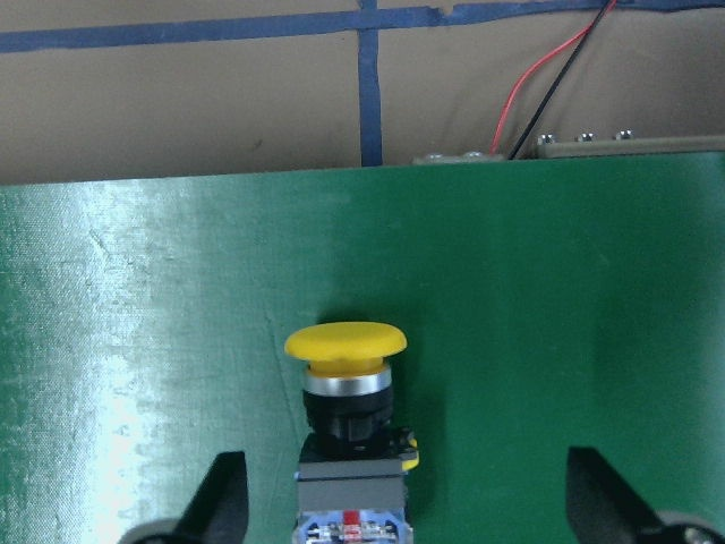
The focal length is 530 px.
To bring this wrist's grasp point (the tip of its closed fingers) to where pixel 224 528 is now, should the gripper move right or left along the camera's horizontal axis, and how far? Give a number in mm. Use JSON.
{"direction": "left", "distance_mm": 45}

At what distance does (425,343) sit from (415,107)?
0.126 metres

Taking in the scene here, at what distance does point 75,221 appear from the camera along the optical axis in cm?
19.5

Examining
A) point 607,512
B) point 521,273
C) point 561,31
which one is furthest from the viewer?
point 561,31

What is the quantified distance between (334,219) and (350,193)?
11 mm

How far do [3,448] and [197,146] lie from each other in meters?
0.154

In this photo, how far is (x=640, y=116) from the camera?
0.839 ft

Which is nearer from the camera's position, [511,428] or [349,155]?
[511,428]

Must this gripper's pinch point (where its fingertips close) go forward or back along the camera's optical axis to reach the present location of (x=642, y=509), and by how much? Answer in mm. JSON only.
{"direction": "back", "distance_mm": 49}

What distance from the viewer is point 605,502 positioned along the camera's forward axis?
121mm

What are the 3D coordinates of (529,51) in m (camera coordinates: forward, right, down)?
(0.257, 0.080, -0.108)

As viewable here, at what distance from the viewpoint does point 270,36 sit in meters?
0.260

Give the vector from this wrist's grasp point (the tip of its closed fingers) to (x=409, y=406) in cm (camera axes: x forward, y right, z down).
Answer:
(3.4, 0.5, -0.8)

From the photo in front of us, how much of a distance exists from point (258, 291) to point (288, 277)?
0.012 metres

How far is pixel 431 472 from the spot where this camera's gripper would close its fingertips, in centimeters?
4.0

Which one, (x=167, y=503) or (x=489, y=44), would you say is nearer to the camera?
(x=167, y=503)

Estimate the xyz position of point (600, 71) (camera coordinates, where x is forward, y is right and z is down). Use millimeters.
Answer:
(256, 115, -97)

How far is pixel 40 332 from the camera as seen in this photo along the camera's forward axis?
0.197m

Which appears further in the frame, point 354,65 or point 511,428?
point 354,65

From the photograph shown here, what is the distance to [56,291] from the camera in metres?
0.196

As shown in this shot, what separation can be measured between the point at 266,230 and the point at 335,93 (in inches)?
3.98

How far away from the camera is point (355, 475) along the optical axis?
0.168 meters

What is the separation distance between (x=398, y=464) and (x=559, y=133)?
0.584ft

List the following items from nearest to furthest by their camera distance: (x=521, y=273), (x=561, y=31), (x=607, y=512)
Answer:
(x=607, y=512), (x=521, y=273), (x=561, y=31)

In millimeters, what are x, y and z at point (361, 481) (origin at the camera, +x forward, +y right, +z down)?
(168, -1, 67)

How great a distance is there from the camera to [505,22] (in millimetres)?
257

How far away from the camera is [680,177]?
18.9 centimetres
